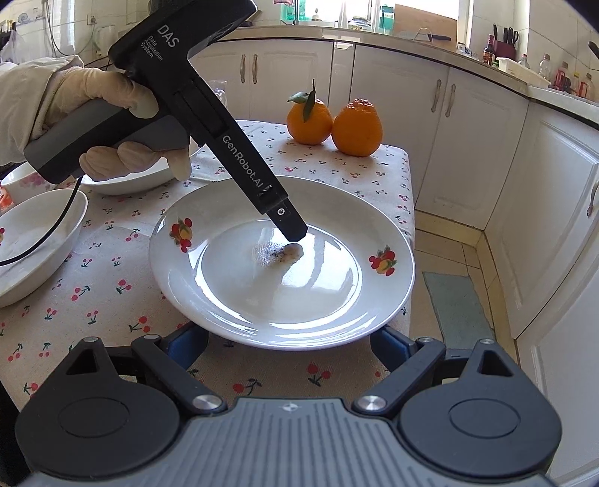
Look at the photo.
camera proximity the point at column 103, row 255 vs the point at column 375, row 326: The point at column 375, row 326.
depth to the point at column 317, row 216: 21 cm.
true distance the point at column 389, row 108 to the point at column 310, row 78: 34 cm.
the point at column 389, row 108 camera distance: 96 cm.
